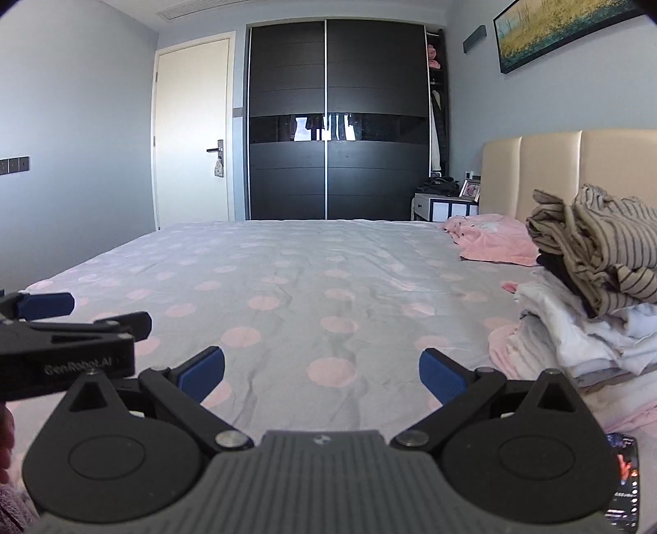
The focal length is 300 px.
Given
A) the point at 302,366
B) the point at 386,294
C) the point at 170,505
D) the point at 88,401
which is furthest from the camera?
the point at 386,294

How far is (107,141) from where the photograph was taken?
5.987ft

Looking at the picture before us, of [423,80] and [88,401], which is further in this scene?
[423,80]

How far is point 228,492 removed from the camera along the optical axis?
0.040 meters

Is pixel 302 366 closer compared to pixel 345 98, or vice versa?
pixel 302 366

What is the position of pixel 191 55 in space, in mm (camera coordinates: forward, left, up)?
(2163, 1234, 2071)

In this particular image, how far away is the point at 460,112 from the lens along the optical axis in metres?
2.052

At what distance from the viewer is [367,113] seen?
7.668ft

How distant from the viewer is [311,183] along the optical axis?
2.559 metres

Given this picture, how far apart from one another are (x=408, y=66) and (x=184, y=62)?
206.9cm

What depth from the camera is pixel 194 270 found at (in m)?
0.846

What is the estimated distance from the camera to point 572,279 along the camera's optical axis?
25.3 cm

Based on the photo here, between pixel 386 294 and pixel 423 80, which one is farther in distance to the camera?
pixel 423 80

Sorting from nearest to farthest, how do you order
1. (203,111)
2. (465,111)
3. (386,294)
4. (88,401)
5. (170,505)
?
(170,505) → (88,401) → (386,294) → (465,111) → (203,111)

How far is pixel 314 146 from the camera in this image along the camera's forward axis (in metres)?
2.461

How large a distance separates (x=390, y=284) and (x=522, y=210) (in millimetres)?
968

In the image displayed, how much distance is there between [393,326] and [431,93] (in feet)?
8.431

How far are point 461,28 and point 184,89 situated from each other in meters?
2.473

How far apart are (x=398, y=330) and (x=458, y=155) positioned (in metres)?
2.191

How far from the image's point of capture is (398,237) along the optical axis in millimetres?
1278

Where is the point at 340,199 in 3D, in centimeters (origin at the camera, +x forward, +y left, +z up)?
(257.3, -15.2, 64.5)

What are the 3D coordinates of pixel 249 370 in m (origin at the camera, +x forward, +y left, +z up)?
(0.414, 0.104, -0.135)

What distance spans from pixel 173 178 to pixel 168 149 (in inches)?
11.28
